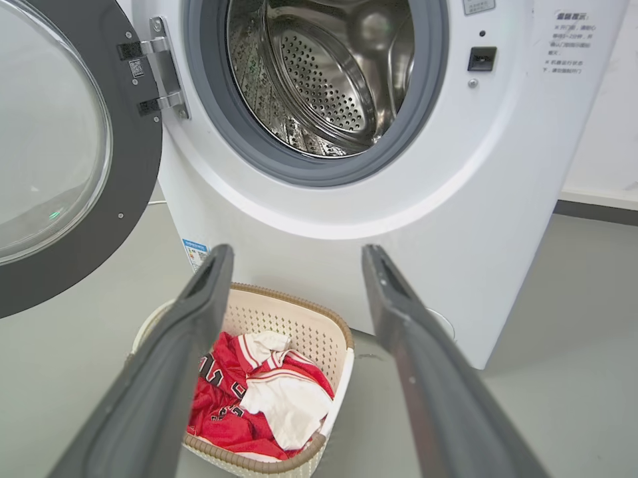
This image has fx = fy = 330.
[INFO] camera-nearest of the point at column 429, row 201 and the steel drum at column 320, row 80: the point at column 429, row 201
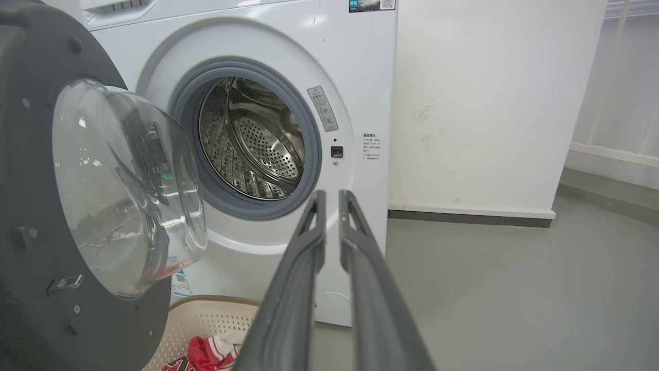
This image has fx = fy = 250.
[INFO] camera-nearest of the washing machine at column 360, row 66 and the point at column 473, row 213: the washing machine at column 360, row 66
